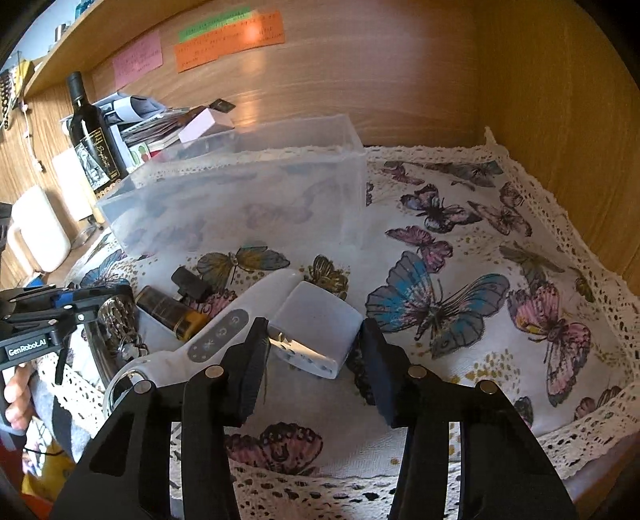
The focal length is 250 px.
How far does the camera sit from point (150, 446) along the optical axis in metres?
0.042

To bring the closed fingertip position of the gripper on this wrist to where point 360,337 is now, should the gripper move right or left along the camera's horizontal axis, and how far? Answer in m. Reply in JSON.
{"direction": "right", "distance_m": 0.021}

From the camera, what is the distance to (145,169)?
0.239 meters

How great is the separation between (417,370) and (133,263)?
0.849 feet

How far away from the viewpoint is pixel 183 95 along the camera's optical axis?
33.1 cm

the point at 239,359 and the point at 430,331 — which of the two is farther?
the point at 430,331

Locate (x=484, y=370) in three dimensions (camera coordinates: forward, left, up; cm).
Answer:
(8.8, -8.0, -5.0)

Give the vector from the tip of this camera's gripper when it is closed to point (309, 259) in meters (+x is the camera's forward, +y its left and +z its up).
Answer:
(0.051, 0.005, 0.041)

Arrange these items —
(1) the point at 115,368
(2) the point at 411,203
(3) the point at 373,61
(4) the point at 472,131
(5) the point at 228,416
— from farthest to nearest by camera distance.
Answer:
1. (4) the point at 472,131
2. (3) the point at 373,61
3. (2) the point at 411,203
4. (1) the point at 115,368
5. (5) the point at 228,416

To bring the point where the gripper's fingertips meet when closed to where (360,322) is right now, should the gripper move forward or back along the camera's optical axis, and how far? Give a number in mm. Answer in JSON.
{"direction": "back", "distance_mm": 20}

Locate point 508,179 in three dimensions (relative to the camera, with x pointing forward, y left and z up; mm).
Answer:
(230, -249, 110)

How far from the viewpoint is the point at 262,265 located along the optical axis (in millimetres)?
179

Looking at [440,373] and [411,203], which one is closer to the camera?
[440,373]

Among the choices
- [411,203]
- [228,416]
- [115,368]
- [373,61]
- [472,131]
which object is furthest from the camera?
[472,131]

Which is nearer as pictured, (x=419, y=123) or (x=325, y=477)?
(x=325, y=477)

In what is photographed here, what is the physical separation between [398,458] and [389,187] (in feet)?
0.795

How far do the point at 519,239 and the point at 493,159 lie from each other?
164 millimetres

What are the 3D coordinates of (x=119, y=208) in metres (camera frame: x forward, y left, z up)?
(0.168, 0.176, 0.052)

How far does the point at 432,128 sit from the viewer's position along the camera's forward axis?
334 millimetres

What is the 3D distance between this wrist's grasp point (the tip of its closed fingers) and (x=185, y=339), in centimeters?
8.0

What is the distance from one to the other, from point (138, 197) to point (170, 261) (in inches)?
2.56

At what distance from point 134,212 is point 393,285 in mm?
220

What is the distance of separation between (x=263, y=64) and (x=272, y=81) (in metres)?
0.037

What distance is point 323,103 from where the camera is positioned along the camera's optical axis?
338mm

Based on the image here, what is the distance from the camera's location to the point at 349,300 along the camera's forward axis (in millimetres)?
151

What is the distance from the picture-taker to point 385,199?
0.760 ft

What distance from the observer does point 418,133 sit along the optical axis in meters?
0.347
